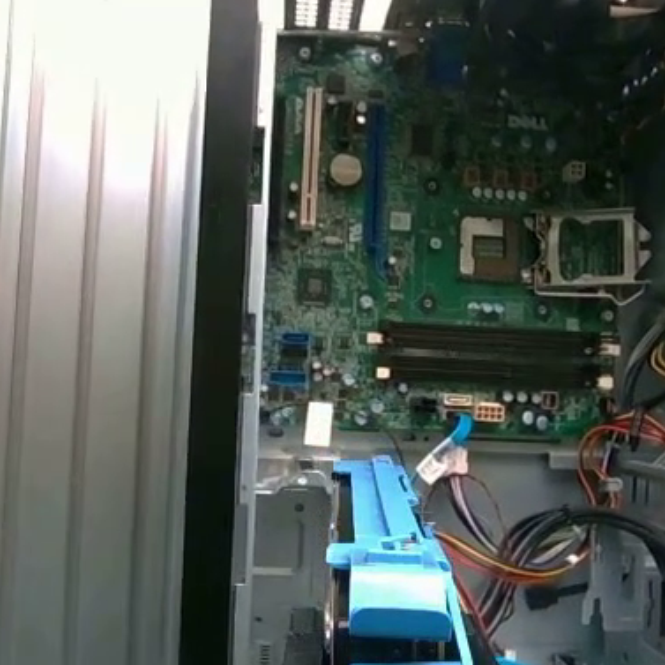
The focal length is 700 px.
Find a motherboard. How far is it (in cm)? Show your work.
Position in the image: (459, 254)
Edge pixels: (445, 427), (465, 80)
Size in the image = sqrt((465 - 445)^2 + (427 - 80)^2) = 348 px
Real size ≈ 22.4 cm
Depth = focal length * real size / size in the image = 700 * 22.4 / 348 = 45.1 cm
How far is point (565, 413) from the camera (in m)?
0.451
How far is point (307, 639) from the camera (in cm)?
13.7
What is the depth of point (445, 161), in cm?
44.4
